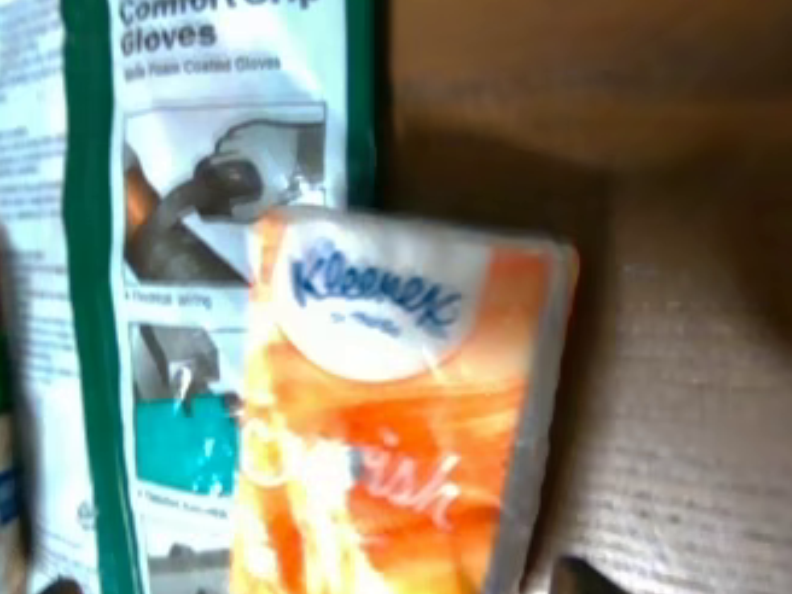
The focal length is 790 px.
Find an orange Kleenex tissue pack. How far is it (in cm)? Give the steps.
Location: (406, 312)
Opposite edges: (241, 416), (545, 459)
Size in pixels = sqrt((545 - 241)**2 + (459 - 416)**2) = 307 px
Real size ~ 5.3 cm
Distance from the camera = focal length * real size / size in pixels = 790 * 5.3 / 307 = 13.6 cm
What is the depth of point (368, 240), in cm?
12.9
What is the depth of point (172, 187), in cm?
17.2
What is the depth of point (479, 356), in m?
0.12
